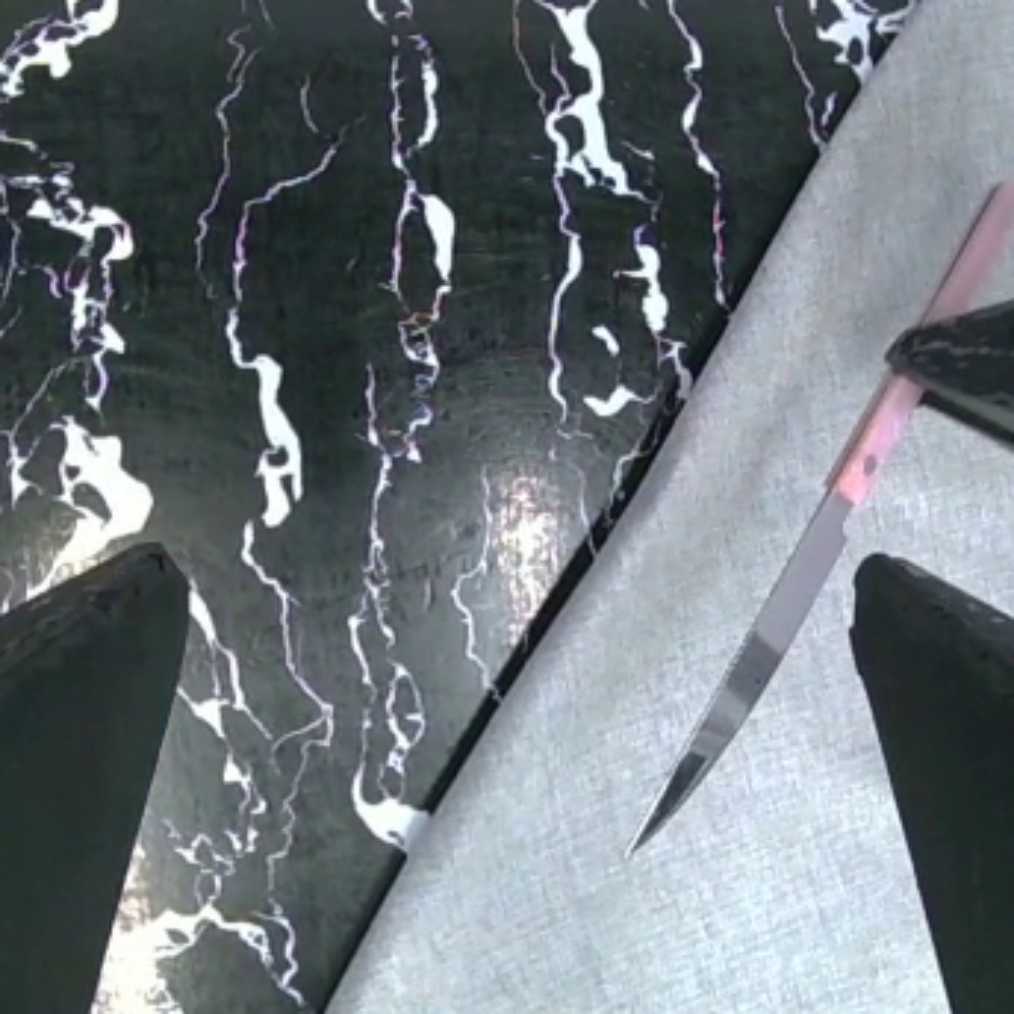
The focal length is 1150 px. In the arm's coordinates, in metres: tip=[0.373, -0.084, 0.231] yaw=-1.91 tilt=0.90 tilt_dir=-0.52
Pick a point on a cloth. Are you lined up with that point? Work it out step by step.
Cloth: pixel (744, 971)
Going straight down, the gripper lands at: (376, 493)
Gap right in the picture: about 0.128 m
Gap up in the picture: about -0.164 m
Picture right, in the arm's axes = (cos(yaw), sin(yaw)) = (cos(-1.91), sin(-1.91)) = (-0.333, -0.943)
Picture up, in the arm's axes = (-sin(yaw), cos(yaw)) = (0.943, -0.333)
Move = gap right * picture right + gap up * picture up = 0.128 * (-0.333, -0.943) + (-0.164) * (0.943, -0.333) = (-0.197, -0.066) m
New position = tip + move = (0.373, -0.084) + (-0.197, -0.066) = (0.176, -0.150) m
Length of the move = sqrt((-0.197)^2 + (-0.066)^2) = 0.208 m
Lined up (within 0.02 m)? 0.208 >= 0.02, so no
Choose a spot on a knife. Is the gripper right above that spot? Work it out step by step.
Knife: pixel (885, 414)
Going straight down, the gripper lands at: (376, 493)
Gap right in the picture: about 0.151 m
Gap up in the picture: about 0.027 m
Picture right, in the arm's axes = (cos(yaw), sin(yaw)) = (cos(-1.91), sin(-1.91)) = (-0.333, -0.943)
Picture up, in the arm's axes = (-sin(yaw), cos(yaw)) = (0.943, -0.333)
Move = gap right * picture right + gap up * picture up = 0.151 * (-0.333, -0.943) + 0.027 * (0.943, -0.333) = (-0.025, -0.151) m
New position = tip + move = (0.373, -0.084) + (-0.025, -0.151) = (0.348, -0.235) m
Length of the move = sqrt((-0.025)^2 + (-0.151)^2) = 0.153 m
Lined up (within 0.02 m)? 0.153 >= 0.02, so no
